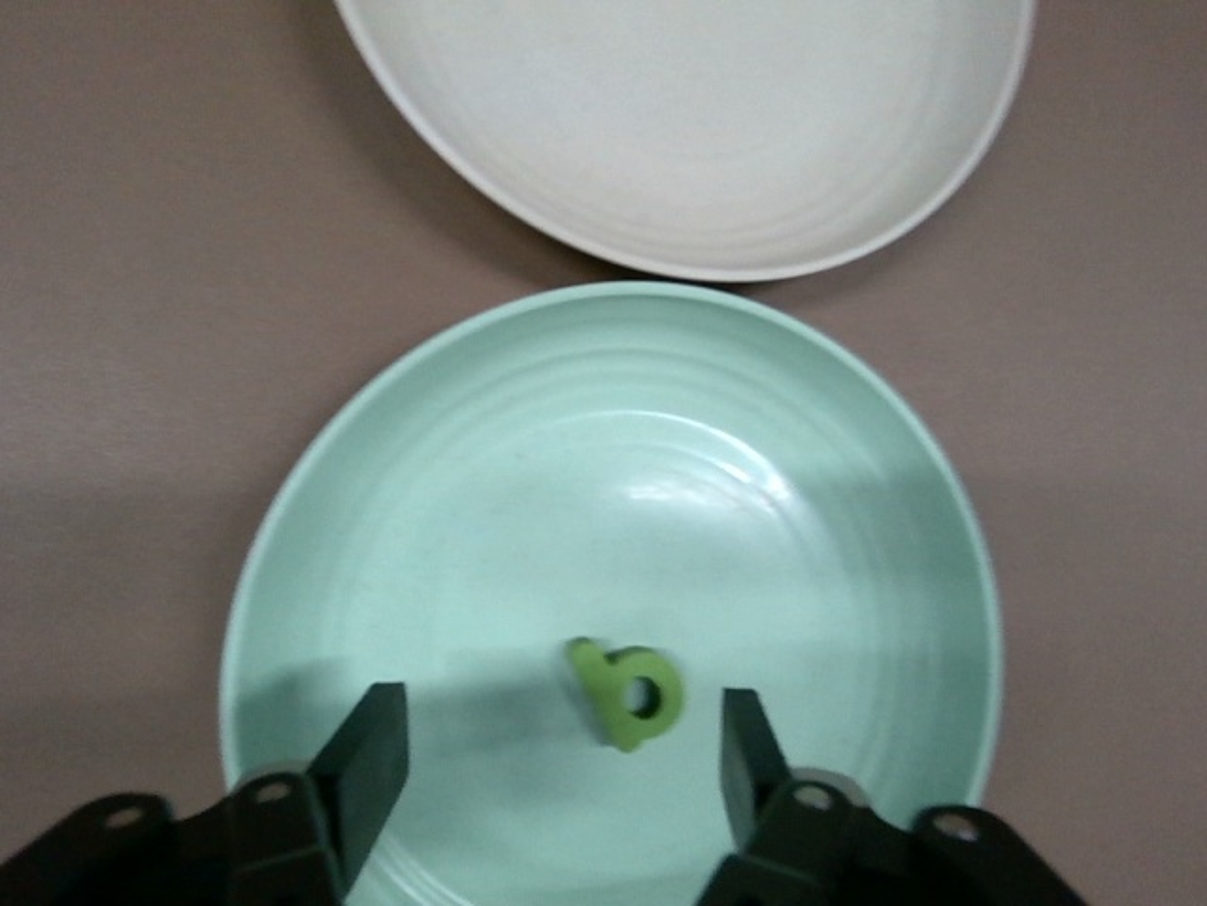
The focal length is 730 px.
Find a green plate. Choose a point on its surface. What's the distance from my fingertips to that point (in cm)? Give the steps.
Where the fingertips would meet: pixel (563, 737), depth: about 16.4 cm
Green plate: pixel (661, 467), depth: about 21.0 cm
Ahead = object depth - fingertip depth = 21.0 - 16.4 = 4.6 cm
Right of the fingertips: about 2.5 cm
Down from the fingertips: about -6.1 cm
Straight-line distance = sqrt(ahead^2 + right^2 + down^2) = sqrt(4.6^2 + 2.5^2 + (-6.1)^2) = 8.0 cm
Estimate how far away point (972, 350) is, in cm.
24.2
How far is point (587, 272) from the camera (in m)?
0.214
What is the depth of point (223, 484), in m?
0.189
